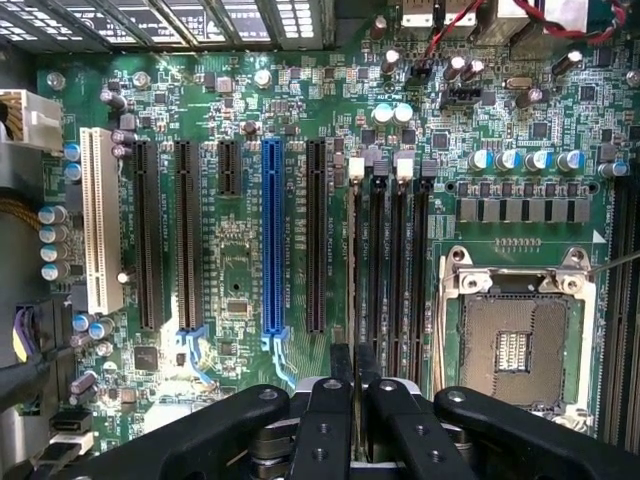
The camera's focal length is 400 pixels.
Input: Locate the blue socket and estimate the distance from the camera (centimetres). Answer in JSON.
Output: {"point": [272, 240], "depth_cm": 18.2}
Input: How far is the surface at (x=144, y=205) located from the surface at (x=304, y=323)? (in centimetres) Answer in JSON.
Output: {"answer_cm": 9.3}
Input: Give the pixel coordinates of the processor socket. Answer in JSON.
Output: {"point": [516, 346]}
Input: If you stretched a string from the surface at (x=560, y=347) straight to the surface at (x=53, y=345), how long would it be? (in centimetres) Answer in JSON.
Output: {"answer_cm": 24.1}
